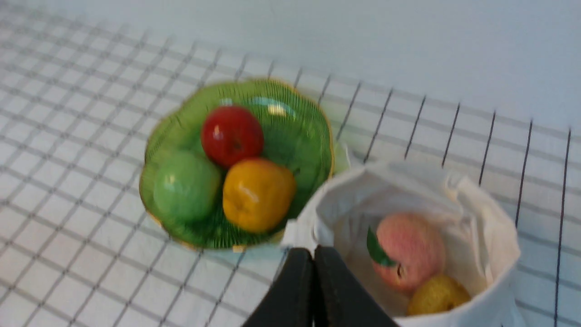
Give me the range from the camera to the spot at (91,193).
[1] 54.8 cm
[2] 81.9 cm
[1] 54.8 cm
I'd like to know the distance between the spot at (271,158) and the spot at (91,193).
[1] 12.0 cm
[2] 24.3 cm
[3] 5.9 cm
[2] 24.3 cm
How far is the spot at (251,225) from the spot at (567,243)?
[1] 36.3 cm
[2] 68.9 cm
[1] 36.3 cm
